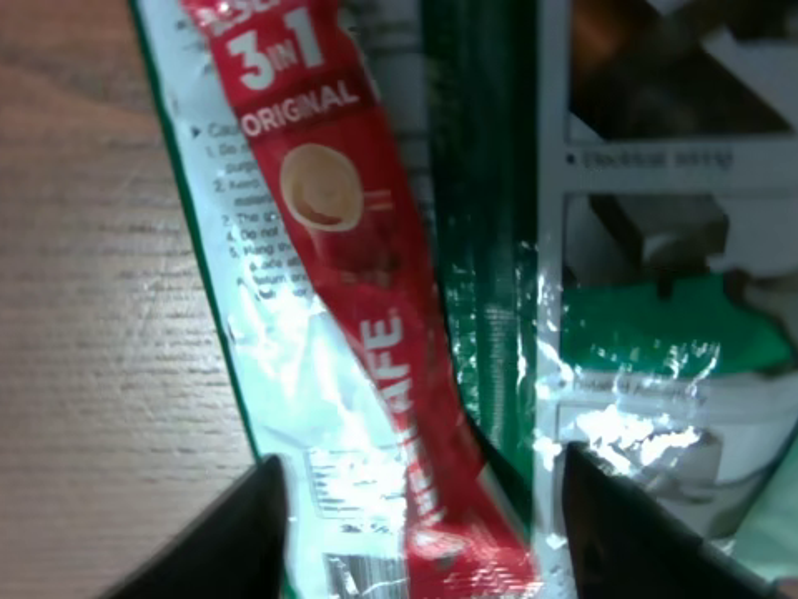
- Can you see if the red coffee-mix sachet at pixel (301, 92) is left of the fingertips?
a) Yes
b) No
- a
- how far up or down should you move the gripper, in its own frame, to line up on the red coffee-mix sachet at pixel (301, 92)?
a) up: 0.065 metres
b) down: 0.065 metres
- a
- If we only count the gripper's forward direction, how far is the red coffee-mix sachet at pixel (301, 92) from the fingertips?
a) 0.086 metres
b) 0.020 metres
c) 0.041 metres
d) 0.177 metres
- b
